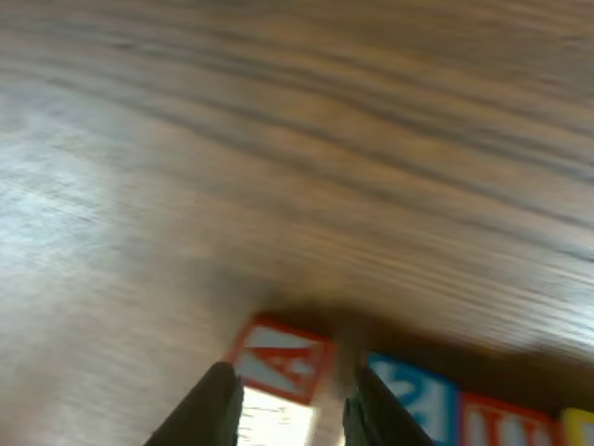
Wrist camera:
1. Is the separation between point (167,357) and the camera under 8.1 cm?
No.
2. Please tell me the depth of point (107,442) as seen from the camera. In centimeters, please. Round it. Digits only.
23
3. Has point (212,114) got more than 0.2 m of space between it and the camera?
No.
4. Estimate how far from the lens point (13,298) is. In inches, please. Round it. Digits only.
8
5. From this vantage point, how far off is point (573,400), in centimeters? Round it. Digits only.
15
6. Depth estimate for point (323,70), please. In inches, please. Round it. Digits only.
5
